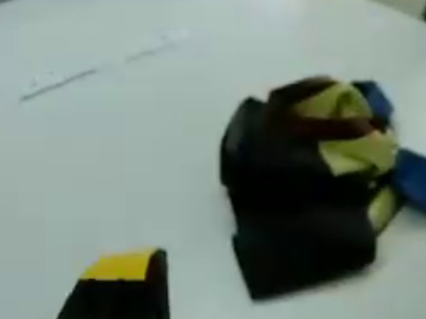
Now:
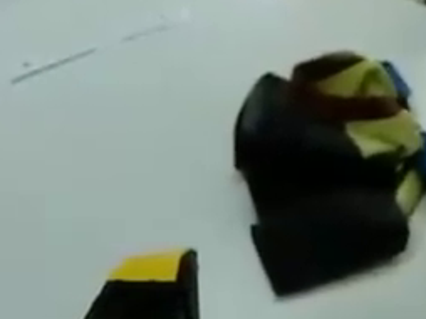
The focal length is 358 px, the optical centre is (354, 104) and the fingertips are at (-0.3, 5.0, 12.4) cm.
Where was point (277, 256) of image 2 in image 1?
[254, 265]
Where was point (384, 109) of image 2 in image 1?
[356, 130]
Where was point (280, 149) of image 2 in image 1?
[258, 168]
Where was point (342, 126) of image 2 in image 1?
[316, 146]
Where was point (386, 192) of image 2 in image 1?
[358, 208]
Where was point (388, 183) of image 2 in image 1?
[360, 200]
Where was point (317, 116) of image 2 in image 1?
[293, 137]
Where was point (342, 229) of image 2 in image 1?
[314, 242]
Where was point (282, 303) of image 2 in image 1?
[258, 307]
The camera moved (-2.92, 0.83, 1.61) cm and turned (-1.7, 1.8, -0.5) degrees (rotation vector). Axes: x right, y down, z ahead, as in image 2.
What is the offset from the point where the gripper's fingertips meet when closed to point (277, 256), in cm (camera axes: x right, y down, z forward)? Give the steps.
Match in image 1: (254, 265)
Lens distortion: too large to triangulate
Estimated depth ≈ 20.9 cm
Right of the camera ≈ -4.9 cm
Down from the camera ≈ 9.6 cm
Offset = (right, down, depth) - fingertips = (-4.9, 9.6, 20.9) - (-0.3, 5.0, 12.4) = (-4.6, 4.6, 8.5) cm
Would the fingertips close on that exact spot? no
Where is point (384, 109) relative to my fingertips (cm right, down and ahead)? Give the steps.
Match in image 1: (356, 130)
Lens distortion: small
Without the rotation = (356, 130) rotated by (1.7, -1.8, 0.5) degrees = (345, 119)
Shift in x = 345 - 384 = -39 px
Pixels from centre = 345 - 354 = -9 px
Depth = (focal length * move right - pixels from centre * move ahead) / shift = (358 * (-2.92) - (-9) * 1.61) / (-39) = (-1045.36 - (-14.49)) / (-39) = -1030.87 / (-39) = 26.4 cm
Right of the camera = (x - centre x) * depth / focal length = (384 - 354) * 26.4 / 358 = 2.2 cm
Down from the camera = (y - centre y) * depth / focal length = (109 - 104) * 26.4 / 358 = 0.4 cm
Offset = (right, down, depth) - fingertips = (2.2, 0.4, 26.4) - (-0.3, 5.0, 12.4) = (2.5, -4.6, 14.0) cm
Would the fingertips close on that exact spot? no
